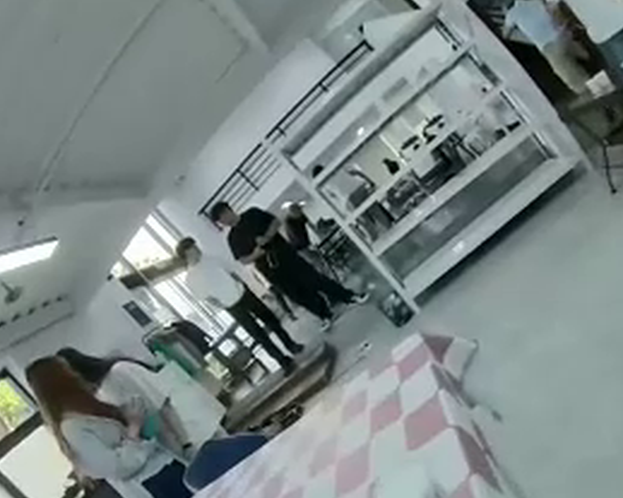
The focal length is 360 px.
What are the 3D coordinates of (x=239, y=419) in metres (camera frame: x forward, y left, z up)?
(3.585, 0.799, -1.830)

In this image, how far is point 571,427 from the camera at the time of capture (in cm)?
105.1

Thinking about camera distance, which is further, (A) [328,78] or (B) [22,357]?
(A) [328,78]

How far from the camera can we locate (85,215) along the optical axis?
3391 mm

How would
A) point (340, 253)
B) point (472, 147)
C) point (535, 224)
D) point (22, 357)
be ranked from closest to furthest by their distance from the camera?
point (535, 224) → point (22, 357) → point (472, 147) → point (340, 253)

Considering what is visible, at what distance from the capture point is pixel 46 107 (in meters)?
2.091

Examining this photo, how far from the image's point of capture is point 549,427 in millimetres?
1126

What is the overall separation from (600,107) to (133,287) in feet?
19.100

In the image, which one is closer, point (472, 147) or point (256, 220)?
point (256, 220)

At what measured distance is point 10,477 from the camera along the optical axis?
2398 millimetres

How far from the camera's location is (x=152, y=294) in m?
5.536

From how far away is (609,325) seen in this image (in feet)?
4.296

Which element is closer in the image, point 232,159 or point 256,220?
point 256,220

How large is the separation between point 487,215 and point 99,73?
3354 mm

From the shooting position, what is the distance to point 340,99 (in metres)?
3.308

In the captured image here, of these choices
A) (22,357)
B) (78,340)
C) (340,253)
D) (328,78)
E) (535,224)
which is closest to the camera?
(535,224)

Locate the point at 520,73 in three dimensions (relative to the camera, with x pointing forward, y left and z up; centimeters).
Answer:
(283.7, -171.4, 154.9)

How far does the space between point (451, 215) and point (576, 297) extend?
2.605 meters

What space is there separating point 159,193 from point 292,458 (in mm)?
3848

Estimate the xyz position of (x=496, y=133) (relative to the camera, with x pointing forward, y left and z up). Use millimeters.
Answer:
(5590, -2901, 1941)

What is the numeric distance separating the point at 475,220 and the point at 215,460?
11.416ft

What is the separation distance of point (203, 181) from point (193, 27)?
6.020 meters

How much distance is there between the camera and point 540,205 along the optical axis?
2991 millimetres
